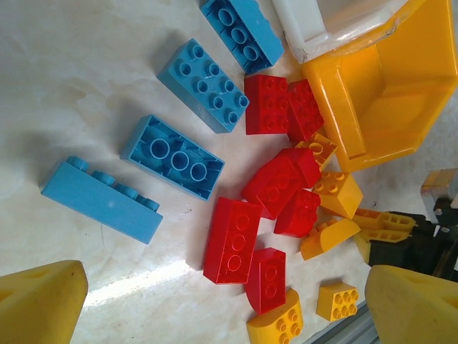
To push the white container seen at [318, 26] aside, should the gripper travel along the right or left part of the frame? right
If the blue brick seen at [118, 207] were pushed sideways toward the image's nearest edge, would it go left or right? left
